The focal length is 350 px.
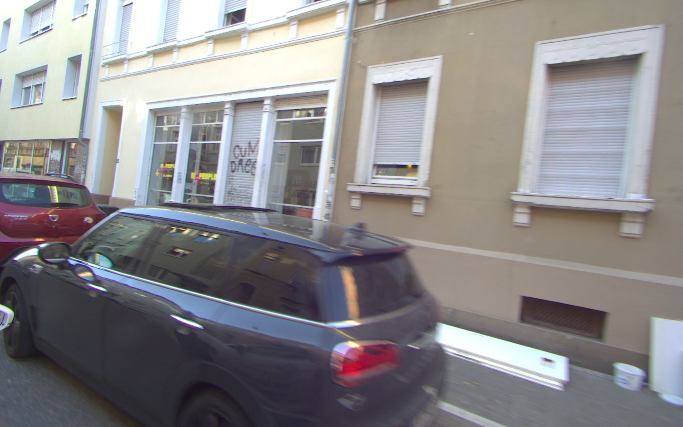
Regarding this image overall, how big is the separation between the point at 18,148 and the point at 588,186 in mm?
19644

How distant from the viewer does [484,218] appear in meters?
4.91

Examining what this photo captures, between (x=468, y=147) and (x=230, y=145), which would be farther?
(x=230, y=145)

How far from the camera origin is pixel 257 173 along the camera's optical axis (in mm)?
7403

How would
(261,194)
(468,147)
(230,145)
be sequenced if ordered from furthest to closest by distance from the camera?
1. (230,145)
2. (261,194)
3. (468,147)

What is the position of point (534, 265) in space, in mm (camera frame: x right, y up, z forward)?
(2441, -519, 4468)

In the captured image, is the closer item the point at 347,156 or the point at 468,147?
the point at 468,147

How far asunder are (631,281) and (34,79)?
20.2m

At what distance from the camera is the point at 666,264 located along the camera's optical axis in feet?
12.8

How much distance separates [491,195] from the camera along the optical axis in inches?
192

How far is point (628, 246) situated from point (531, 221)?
3.38 feet

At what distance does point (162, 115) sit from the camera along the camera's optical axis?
31.9 ft

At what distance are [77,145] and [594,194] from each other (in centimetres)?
1426

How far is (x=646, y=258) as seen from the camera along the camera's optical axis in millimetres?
3964

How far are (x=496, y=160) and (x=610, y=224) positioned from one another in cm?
151

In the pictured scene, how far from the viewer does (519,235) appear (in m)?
4.68

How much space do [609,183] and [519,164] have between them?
3.37ft

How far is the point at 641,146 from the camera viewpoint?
4.06 m

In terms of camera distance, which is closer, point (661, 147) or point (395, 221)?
point (661, 147)

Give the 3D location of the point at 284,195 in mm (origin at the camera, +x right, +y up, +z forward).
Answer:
(-1343, 607, 8016)

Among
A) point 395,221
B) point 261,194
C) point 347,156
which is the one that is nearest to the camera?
point 395,221

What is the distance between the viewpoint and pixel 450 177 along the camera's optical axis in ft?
17.1

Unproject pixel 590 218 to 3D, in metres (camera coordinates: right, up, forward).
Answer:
(3.01, 0.06, 4.27)
